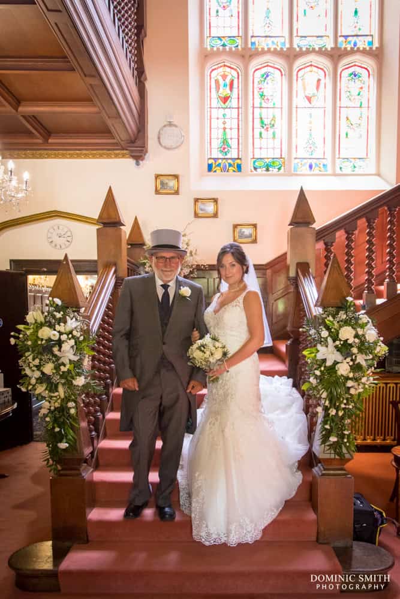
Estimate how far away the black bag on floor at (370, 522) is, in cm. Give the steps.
Edge pixels: (361, 494), (360, 542)
Physical size ≈ 33.3 cm
Apparent size = √((361 - 360)² + (542 - 494)²) = 48 px
Focal length ≈ 480 px
Depth = focal length × physical size / apparent size = 480 × 33.3 / 48 = 333.0 cm
